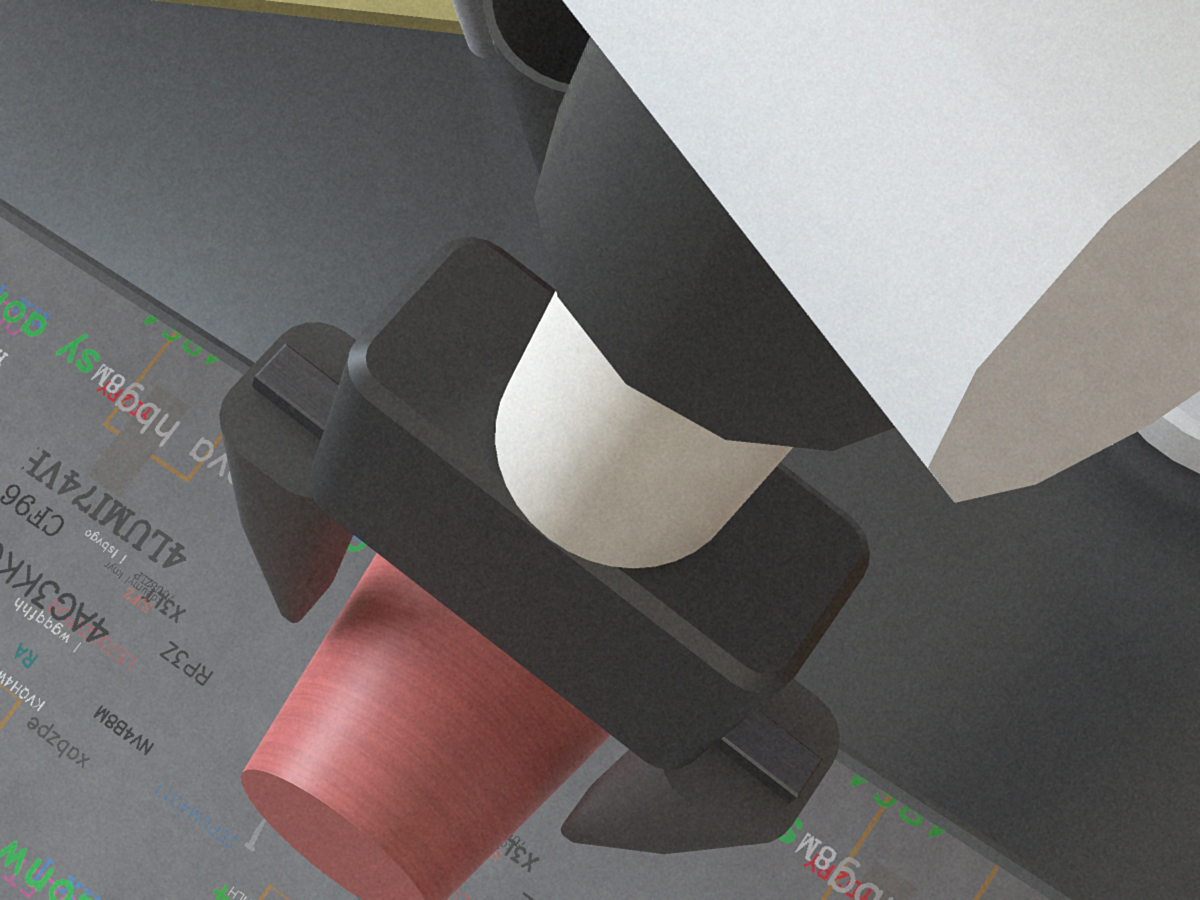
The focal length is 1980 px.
farther one between the cup near (411, 746) and the surface at (338, 33): The surface at (338, 33).
the cup near (411, 746) to the surface at (405, 200) straight line: 32.0 cm.
camera-to-surface at (80, 523) distance: 135.8 cm.
the surface at (774, 175) distance from the surface at (519, 569): 17.1 cm.
the surface at (355, 575) observed depth: 132.0 cm.
the surface at (774, 175) z distance from camera: 18.0 cm.
spatial distance the surface at (355, 575) to the surface at (487, 621): 96.5 cm.
distance from camera to the surface at (519, 569): 34.1 cm.
